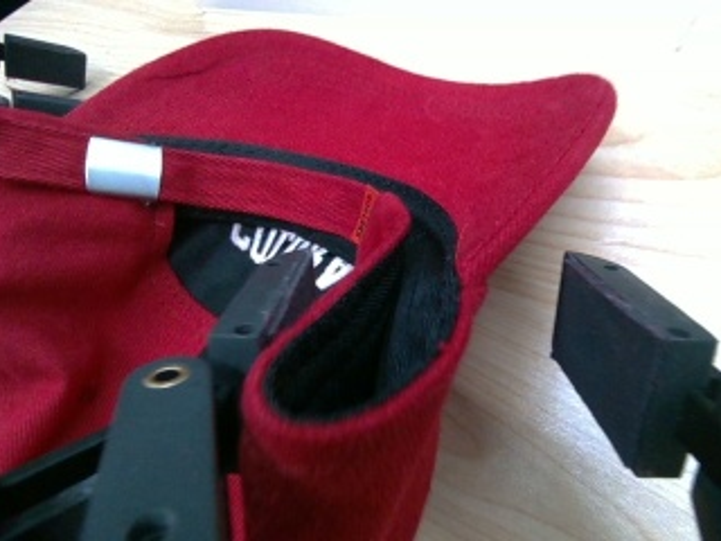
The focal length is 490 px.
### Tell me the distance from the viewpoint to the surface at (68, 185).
Approximately 16.4 cm.

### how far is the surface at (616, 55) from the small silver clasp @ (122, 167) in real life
That's roughly 19.6 cm.

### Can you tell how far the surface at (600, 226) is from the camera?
Approximately 15.5 cm.

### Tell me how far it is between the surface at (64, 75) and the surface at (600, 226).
My estimate is 31.2 cm.

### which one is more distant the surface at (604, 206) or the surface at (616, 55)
That would be the surface at (616, 55).

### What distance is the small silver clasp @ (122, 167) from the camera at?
The small silver clasp @ (122, 167) sits about 16.5 cm away.

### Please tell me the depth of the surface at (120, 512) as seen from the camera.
That's 4.7 cm.

